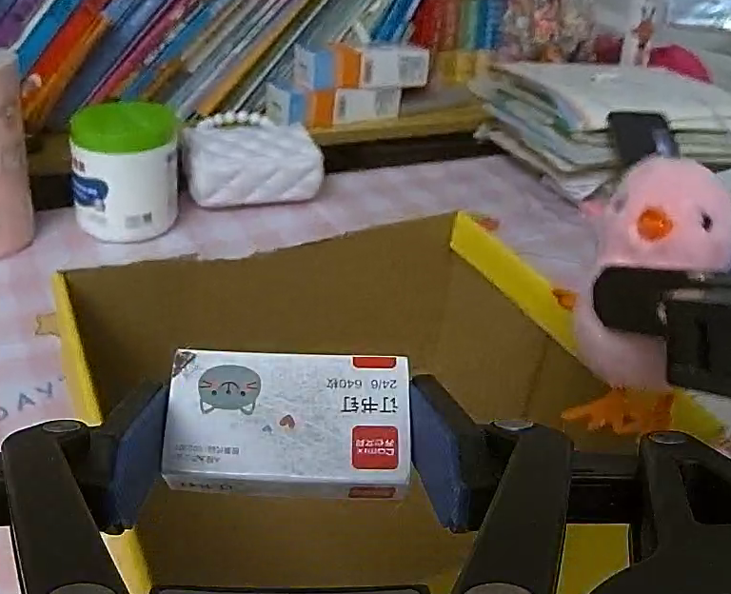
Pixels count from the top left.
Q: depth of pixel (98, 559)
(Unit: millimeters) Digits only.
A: 69
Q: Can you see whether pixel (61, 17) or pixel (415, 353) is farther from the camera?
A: pixel (61, 17)
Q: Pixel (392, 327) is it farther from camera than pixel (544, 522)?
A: yep
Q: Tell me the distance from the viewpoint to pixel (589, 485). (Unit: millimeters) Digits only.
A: 97
